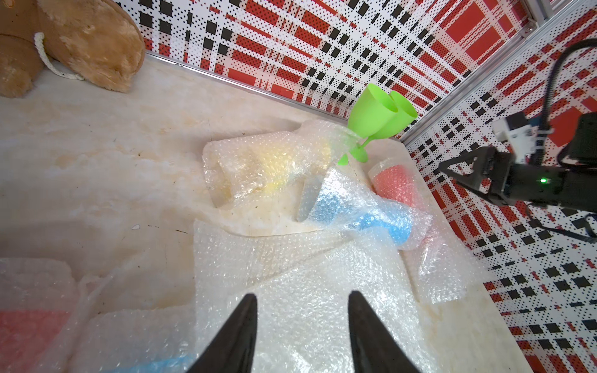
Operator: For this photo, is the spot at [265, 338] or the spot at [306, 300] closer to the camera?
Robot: the spot at [265, 338]
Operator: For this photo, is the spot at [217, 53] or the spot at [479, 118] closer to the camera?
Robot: the spot at [217, 53]
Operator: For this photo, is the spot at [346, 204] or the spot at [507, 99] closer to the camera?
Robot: the spot at [346, 204]
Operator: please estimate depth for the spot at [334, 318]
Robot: 305 mm
